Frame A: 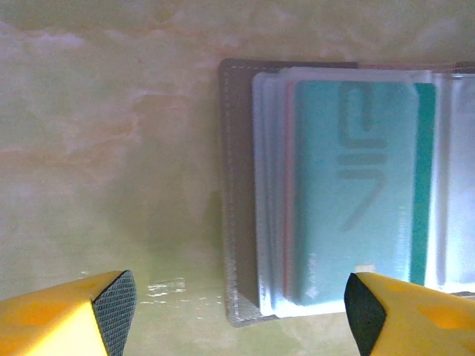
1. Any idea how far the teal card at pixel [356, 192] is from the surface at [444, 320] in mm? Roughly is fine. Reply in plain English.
Straight-line distance, the teal card at pixel [356, 192] to the surface at [444, 320]: 51 mm.
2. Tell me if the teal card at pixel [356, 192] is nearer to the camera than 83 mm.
No.
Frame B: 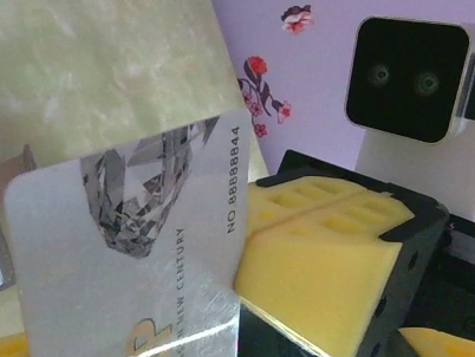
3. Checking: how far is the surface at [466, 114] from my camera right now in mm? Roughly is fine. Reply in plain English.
Looking through the camera, the surface at [466, 114] is about 165 mm away.
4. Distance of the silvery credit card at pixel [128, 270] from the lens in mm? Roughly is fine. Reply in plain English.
From the viewpoint of this photo, the silvery credit card at pixel [128, 270] is 79 mm away.
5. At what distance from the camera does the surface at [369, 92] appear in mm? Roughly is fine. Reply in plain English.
The estimated depth of the surface at [369, 92] from the camera is 176 mm.
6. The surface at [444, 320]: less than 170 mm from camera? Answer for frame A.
Yes.
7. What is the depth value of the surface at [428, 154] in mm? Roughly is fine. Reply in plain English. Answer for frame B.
The surface at [428, 154] sits 177 mm from the camera.
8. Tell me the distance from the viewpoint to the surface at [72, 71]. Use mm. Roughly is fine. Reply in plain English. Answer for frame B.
The range from the camera to the surface at [72, 71] is 328 mm.
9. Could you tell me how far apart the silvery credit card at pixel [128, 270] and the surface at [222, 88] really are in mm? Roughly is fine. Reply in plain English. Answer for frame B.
The actual distance between the silvery credit card at pixel [128, 270] and the surface at [222, 88] is close to 521 mm.
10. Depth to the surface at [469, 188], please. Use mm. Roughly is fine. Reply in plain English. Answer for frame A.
The distance from the camera to the surface at [469, 188] is 123 mm.
